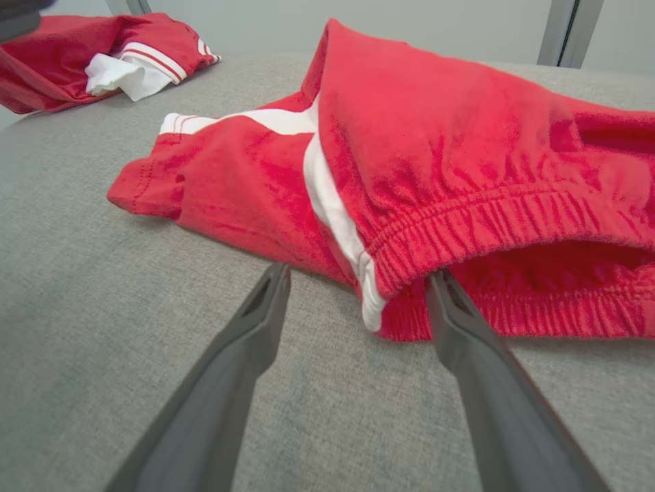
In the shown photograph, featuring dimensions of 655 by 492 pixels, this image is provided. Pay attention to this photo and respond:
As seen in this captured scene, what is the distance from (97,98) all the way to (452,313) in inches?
17.43

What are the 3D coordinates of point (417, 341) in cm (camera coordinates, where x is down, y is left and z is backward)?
(3.7, -3.5, -13.0)

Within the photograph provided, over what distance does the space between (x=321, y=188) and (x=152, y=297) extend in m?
0.108

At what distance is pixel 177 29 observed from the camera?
15.03 inches

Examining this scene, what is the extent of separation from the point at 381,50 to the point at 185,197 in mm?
124

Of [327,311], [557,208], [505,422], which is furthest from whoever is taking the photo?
[327,311]

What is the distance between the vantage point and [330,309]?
146mm

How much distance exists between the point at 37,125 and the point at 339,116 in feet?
1.337

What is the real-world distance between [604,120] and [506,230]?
9.3 centimetres

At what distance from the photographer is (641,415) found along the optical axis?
0.101m

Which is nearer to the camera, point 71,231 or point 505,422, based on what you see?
point 505,422

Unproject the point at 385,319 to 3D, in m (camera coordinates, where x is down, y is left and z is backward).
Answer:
(0.028, -0.022, -0.127)

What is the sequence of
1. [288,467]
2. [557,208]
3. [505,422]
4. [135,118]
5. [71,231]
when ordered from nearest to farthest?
[505,422] → [557,208] → [288,467] → [71,231] → [135,118]

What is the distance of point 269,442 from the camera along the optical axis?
0.394 ft

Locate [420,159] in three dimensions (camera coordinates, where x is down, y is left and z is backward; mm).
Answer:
(-25, -27, -97)

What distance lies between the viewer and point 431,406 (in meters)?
0.115

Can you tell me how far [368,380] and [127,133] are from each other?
0.292 m

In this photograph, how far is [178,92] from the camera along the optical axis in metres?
0.342

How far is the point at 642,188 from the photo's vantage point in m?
0.109

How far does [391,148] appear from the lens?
0.100 meters

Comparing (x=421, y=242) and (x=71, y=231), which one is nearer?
(x=421, y=242)

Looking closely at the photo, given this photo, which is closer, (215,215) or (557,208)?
(557,208)

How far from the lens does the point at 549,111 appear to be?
0.117m
